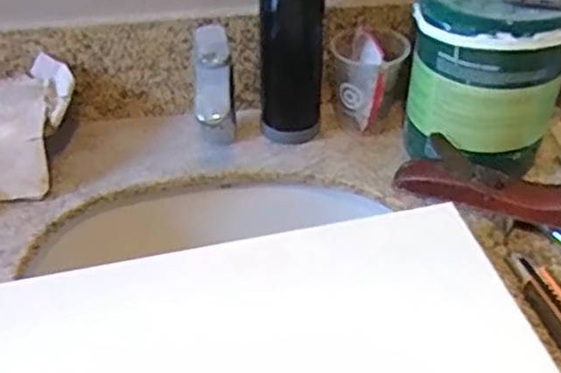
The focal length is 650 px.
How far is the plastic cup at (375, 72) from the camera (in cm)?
85.6
